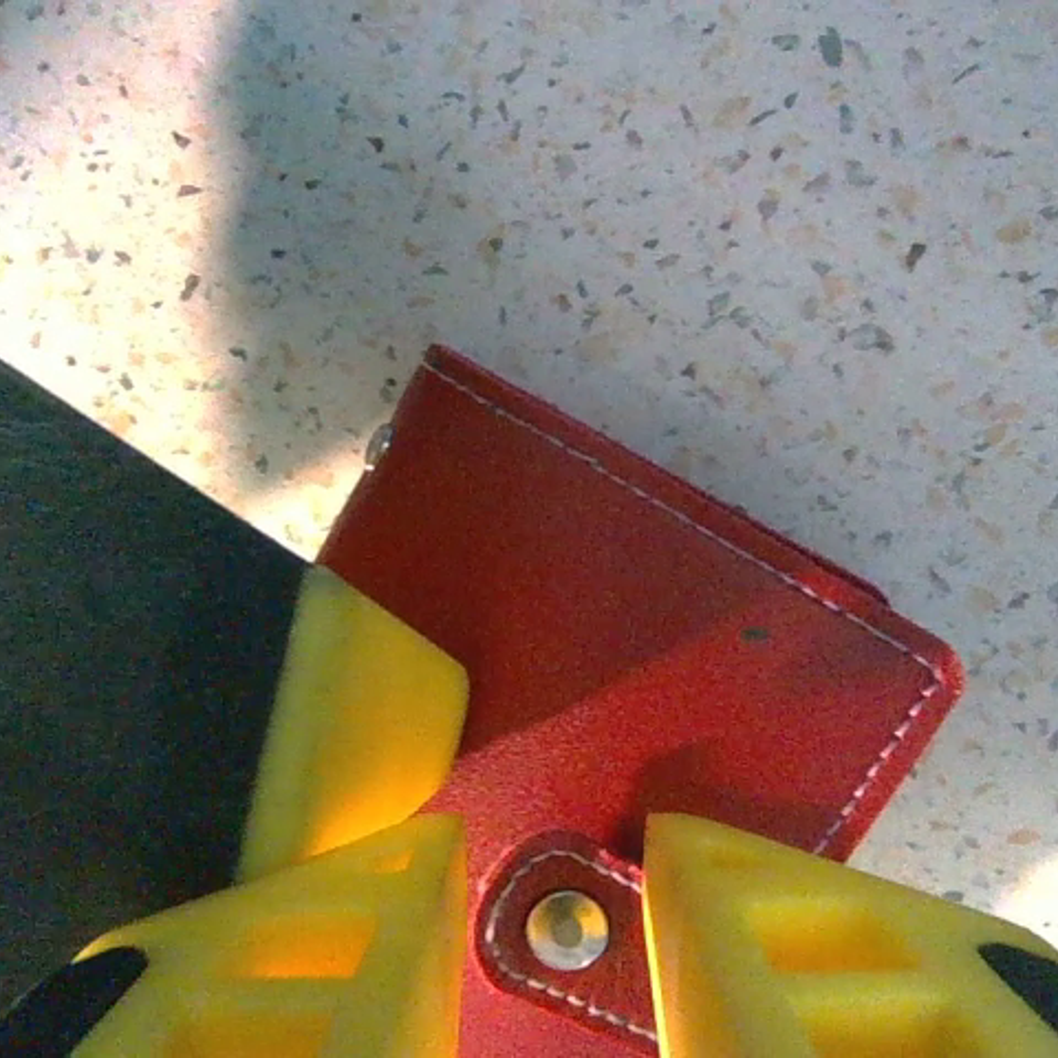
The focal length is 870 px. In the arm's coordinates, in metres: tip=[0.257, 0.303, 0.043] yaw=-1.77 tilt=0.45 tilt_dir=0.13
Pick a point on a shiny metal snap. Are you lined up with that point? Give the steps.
Shiny metal snap: at (569, 931)
Spot straight below the gripper: (566, 824)
Error right in the image ≈ 0.000 m
Error up in the image ≈ -0.012 m
Image right, in the arm's axes = (cos(yaw), sin(yaw)) = (cos(-1.77), sin(-1.77)) = (-0.198, -0.980)
Image up, in the arm's axes = (-sin(yaw), cos(yaw)) = (0.980, -0.198)
Move = error right * image right + error up * image up = 0.000 * (-0.198, -0.980) + (-0.012) * (0.980, -0.198) = (-0.012, 0.002) m
Target = tip + move = (0.257, 0.303) + (-0.012, 0.002) = (0.245, 0.305) m
Length of the move = sqrt((-0.012)^2 + 0.002^2) = 0.012 m
Lined up (within 0.02 m)? 0.012 < 0.02, so yes
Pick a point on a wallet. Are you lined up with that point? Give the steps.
Wallet: at (666, 660)
Spot straight below the gripper: (566, 824)
Error right in the image ≈ 0.011 m
Error up in the image ≈ 0.020 m
Image right, in the arm's axes = (cos(yaw), sin(yaw)) = (cos(-1.77), sin(-1.77)) = (-0.198, -0.980)
Image up, in the arm's axes = (-sin(yaw), cos(yaw)) = (0.980, -0.198)
Move = error right * image right + error up * image up = 0.011 * (-0.198, -0.980) + 0.020 * (0.980, -0.198) = (0.017, -0.015) m
Target = tip + move = (0.257, 0.303) + (0.017, -0.015) = (0.274, 0.288) m
Length of the move = sqrt(0.017^2 + (-0.015)^2) = 0.023 m
Lined up (within 0.02 m)? 0.023 >= 0.02, so no
